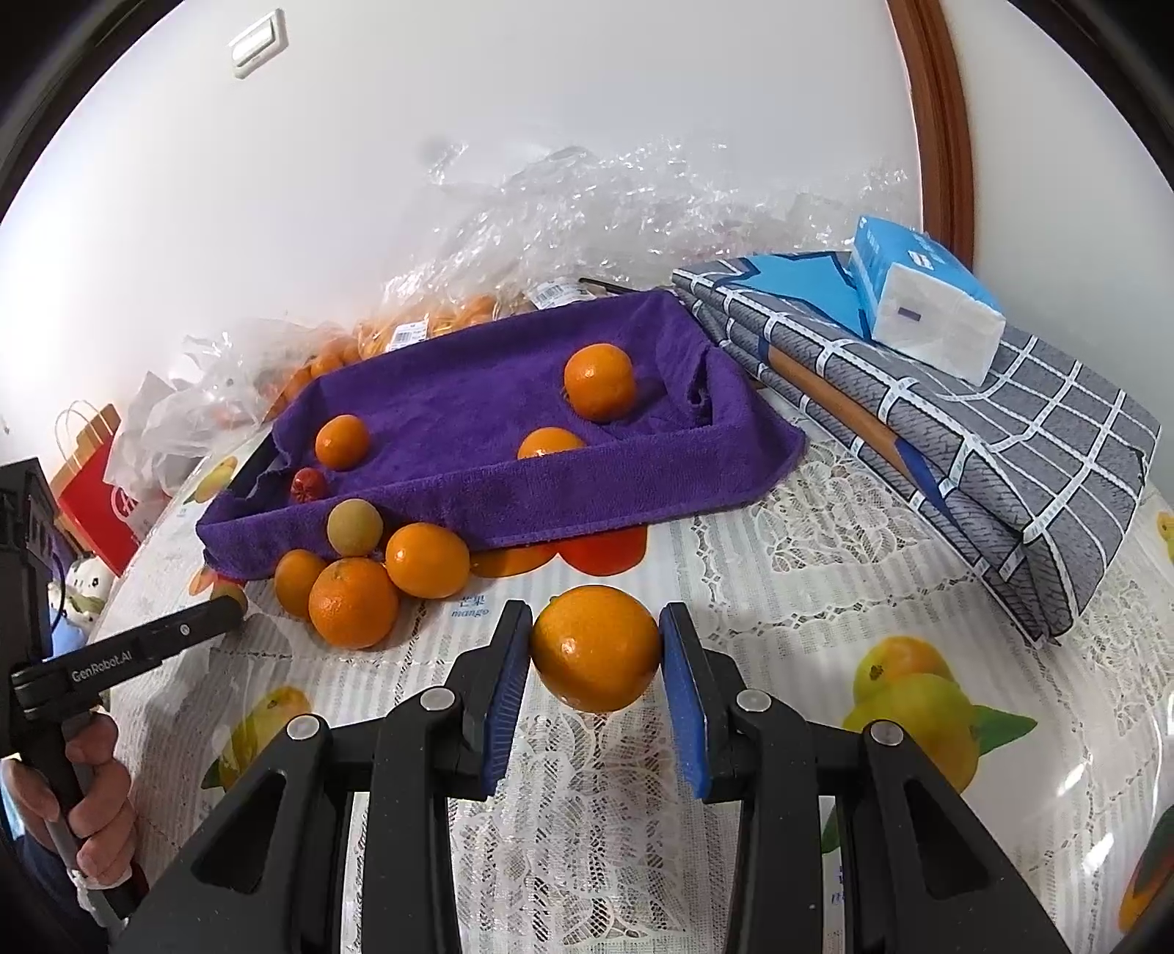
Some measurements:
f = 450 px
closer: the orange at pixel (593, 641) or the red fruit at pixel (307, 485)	the orange
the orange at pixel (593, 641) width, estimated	1.3 inches
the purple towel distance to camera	12.3 inches
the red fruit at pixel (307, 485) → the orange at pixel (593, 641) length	9.2 inches
